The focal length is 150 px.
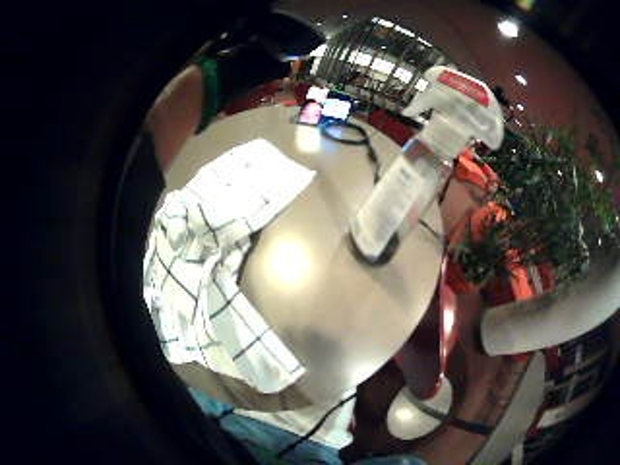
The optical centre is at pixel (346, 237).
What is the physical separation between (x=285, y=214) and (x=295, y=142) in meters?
0.26

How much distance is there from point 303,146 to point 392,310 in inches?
16.47

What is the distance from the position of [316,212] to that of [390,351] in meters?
0.24

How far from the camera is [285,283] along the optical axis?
0.562 feet

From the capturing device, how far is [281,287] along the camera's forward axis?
168mm

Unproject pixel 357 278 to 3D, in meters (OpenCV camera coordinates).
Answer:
(0.015, 0.057, 0.202)

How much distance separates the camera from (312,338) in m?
0.15

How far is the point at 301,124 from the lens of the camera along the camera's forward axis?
0.41 m

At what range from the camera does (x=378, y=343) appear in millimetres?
159

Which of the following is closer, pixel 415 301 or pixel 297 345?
pixel 297 345

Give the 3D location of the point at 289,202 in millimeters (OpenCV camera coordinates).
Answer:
(-98, -61, 238)

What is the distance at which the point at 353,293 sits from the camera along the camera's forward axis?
189mm

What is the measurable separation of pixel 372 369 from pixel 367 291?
0.10 metres

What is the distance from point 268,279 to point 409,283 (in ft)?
0.68

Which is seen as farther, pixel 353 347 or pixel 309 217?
pixel 309 217

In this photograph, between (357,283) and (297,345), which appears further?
(357,283)

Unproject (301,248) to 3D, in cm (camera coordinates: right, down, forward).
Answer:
(-6.4, 1.6, 20.1)

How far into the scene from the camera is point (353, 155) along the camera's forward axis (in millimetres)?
369

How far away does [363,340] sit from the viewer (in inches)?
6.22

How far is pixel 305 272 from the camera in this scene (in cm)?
18.6

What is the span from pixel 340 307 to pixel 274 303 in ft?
0.27
